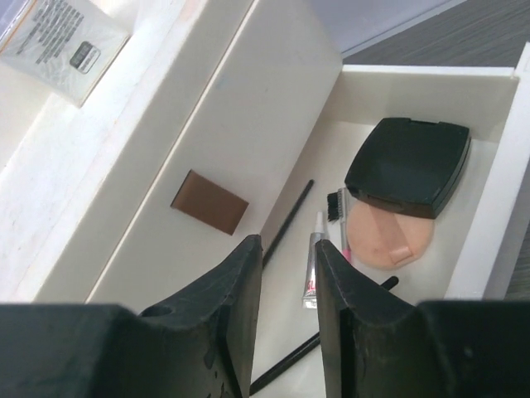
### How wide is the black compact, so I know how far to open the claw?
68 mm.

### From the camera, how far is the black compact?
223 mm.

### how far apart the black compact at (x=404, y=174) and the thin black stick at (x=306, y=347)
131 mm.

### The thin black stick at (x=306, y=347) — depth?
240 mm.

